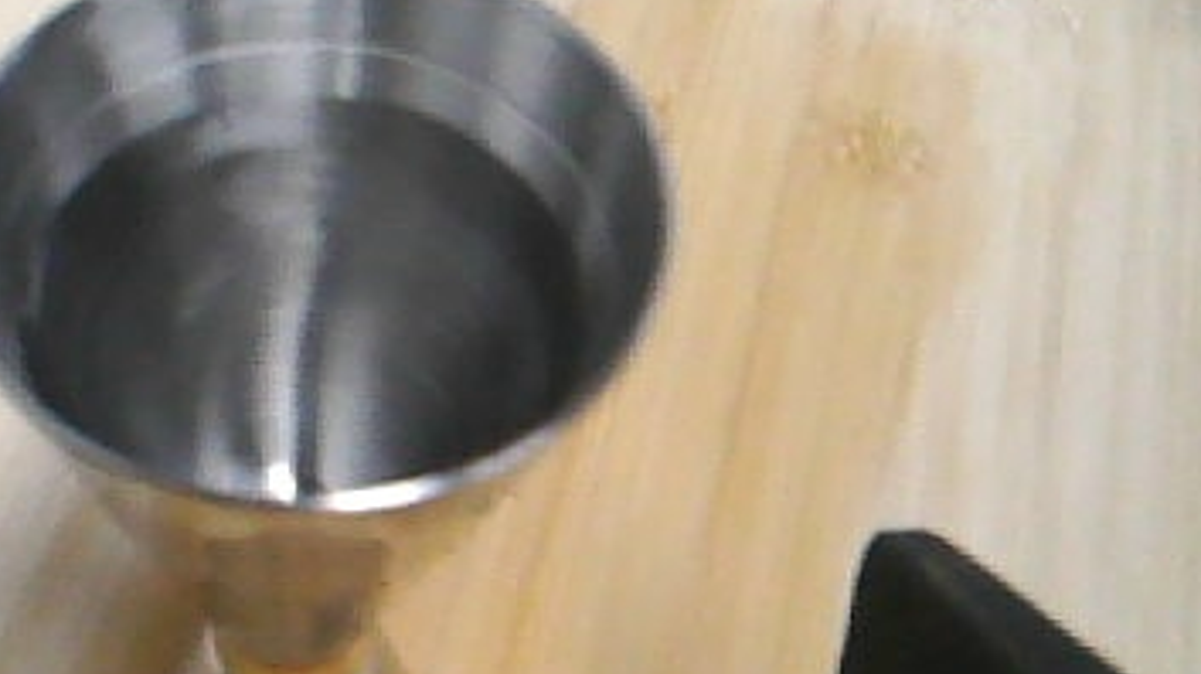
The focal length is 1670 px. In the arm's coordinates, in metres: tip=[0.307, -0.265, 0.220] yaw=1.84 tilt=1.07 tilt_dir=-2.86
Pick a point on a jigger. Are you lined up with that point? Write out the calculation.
Jigger: at (304, 209)
Spot straight below the gripper: (349, 637)
Error right in the image ≈ -0.005 m
Error up in the image ≈ 0.032 m
Image right, in the arm's axes = (cos(yaw), sin(yaw)) = (cos(1.84), sin(1.84)) = (-0.266, 0.964)
Image up, in the arm's axes = (-sin(yaw), cos(yaw)) = (-0.964, -0.266)
Move = error right × image right + error up × image up = -0.005 × (-0.266, 0.964) + 0.032 × (-0.964, -0.266) = (-0.030, -0.013) m
Target = tip + move = (0.307, -0.265) + (-0.030, -0.013) = (0.277, -0.278) m
Length of the move = √((-0.030)² + (-0.013)²) = 0.033 m
Lined up (within 0.02 m)? 0.033 ≥ 0.02, so no
